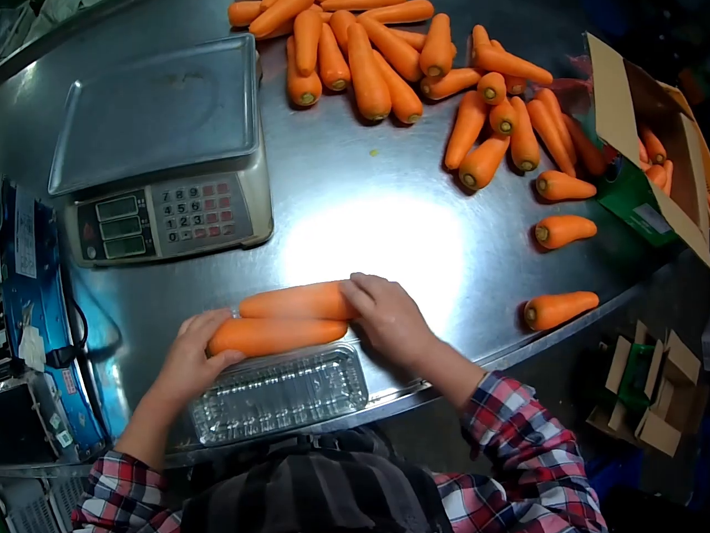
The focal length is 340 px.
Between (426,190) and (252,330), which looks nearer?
(252,330)

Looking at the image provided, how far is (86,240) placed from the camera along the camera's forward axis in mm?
400

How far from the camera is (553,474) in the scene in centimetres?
22.9

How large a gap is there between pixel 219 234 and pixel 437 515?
0.42 m

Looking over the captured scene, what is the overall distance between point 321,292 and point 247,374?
0.15 metres

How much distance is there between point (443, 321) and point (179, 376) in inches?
15.11

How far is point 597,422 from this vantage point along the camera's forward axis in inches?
42.67

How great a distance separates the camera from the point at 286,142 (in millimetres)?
534

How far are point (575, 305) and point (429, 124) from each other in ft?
1.37

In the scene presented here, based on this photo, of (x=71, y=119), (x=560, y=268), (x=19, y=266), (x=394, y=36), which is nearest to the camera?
(x=19, y=266)

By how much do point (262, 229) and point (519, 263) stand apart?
1.424ft

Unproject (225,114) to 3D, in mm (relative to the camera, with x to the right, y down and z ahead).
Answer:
(-174, -215, 419)

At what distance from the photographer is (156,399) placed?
0.31 metres

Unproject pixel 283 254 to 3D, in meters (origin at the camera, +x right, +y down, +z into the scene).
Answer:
(-0.105, -0.018, 0.495)

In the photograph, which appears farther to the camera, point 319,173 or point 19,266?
point 319,173

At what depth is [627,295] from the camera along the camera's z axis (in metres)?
0.55

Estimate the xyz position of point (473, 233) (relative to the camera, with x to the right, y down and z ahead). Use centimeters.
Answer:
(19.8, -5.7, 54.6)

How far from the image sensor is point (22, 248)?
0.31 m

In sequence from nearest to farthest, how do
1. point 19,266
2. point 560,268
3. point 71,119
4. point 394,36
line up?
point 19,266, point 71,119, point 394,36, point 560,268

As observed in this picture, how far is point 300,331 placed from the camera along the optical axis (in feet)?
1.42

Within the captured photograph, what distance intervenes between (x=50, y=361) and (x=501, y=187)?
31.26 inches

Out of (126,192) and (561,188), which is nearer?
(126,192)

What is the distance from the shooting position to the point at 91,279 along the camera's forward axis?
443mm
